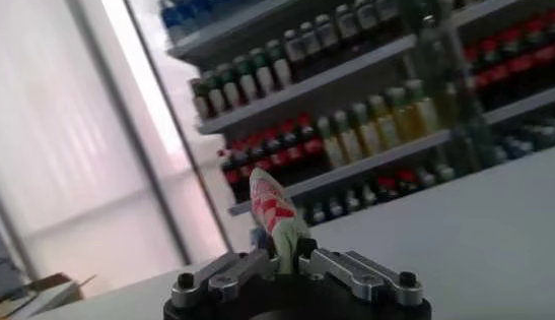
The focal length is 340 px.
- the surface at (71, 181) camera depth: 7.1 ft.
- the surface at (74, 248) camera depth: 7.4 ft.
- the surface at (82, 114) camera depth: 6.7 ft.
